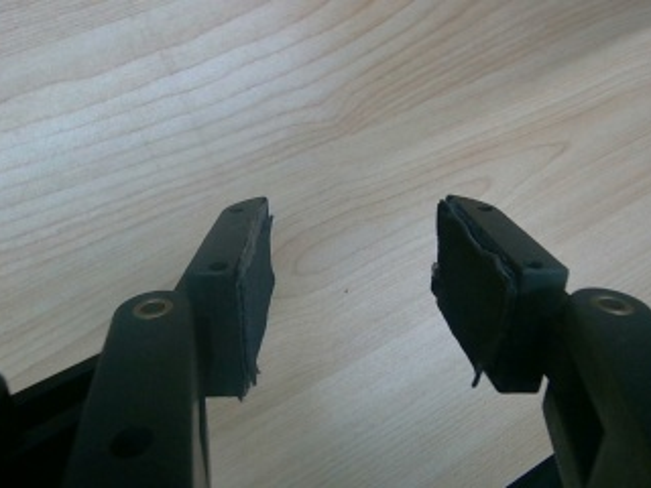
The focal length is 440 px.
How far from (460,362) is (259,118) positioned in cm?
14.2

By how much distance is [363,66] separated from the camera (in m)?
0.21

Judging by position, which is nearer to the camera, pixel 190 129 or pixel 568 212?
pixel 190 129

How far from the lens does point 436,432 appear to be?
19.4 cm

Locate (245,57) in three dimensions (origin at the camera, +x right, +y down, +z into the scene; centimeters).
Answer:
(-3.6, -8.4, 19.8)

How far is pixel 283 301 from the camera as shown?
7.43 inches

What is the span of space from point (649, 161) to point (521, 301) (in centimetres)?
21.3

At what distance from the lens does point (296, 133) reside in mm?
198

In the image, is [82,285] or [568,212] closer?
[82,285]

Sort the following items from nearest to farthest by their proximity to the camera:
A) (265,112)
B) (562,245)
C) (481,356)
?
1. (481,356)
2. (265,112)
3. (562,245)

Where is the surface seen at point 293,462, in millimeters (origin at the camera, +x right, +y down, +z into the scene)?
(-13, 91, 182)

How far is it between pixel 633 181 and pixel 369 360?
169mm

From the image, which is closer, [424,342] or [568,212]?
[424,342]

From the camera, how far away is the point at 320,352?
189mm

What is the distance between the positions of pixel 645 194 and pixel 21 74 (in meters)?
0.30

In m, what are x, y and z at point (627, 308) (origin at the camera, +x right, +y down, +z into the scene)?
(0.051, 0.011, 0.073)

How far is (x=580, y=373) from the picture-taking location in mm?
68

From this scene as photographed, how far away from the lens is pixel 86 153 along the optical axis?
0.594 ft

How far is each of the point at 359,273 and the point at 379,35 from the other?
11.5 centimetres

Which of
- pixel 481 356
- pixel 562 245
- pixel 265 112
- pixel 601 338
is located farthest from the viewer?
pixel 562 245

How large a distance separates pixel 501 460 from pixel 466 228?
0.15m

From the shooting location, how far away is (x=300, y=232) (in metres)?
0.19

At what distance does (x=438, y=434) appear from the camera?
19.4cm
